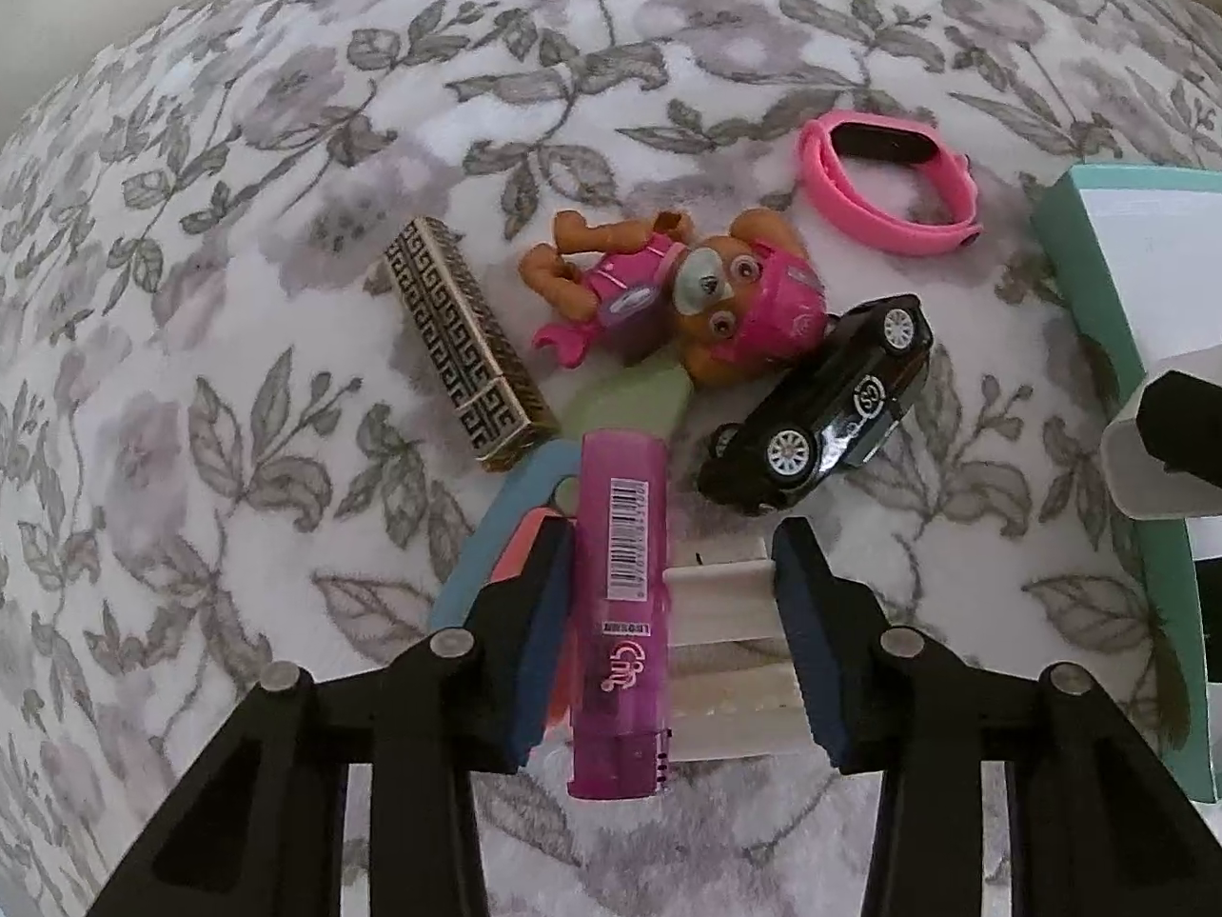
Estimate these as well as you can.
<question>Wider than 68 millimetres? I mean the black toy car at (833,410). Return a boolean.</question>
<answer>false</answer>
